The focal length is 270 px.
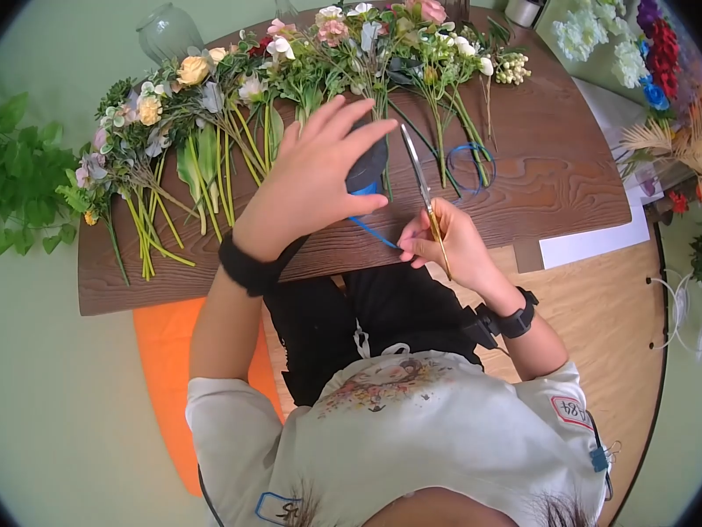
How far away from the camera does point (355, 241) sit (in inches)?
13.32

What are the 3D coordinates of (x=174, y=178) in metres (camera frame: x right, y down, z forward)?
(-0.309, -0.152, 0.386)

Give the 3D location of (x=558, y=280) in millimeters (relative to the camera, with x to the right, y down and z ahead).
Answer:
(1025, 78, 1044)

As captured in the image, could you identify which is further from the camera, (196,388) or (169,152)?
(169,152)

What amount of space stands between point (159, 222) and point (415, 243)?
0.40 m

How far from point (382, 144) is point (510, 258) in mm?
1076

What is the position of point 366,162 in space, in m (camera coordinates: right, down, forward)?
(0.015, -0.097, 0.247)

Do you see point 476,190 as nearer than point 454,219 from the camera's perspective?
No

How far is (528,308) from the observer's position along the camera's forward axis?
0.830 feet

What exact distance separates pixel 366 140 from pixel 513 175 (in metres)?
0.26

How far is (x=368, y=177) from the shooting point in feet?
0.81

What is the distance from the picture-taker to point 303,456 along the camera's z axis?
191mm

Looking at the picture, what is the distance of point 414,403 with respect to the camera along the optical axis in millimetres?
216

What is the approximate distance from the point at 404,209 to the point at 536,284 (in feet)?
3.55

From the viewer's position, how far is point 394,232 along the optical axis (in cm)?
33.0

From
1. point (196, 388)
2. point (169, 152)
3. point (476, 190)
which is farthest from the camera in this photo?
point (169, 152)

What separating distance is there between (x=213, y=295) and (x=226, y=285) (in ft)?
0.05

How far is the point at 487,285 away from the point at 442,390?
11.1cm

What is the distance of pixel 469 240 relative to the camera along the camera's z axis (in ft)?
0.80

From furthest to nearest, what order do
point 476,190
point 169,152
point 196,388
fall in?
point 169,152 → point 476,190 → point 196,388

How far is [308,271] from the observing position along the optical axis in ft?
1.10

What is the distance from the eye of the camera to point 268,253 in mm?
189
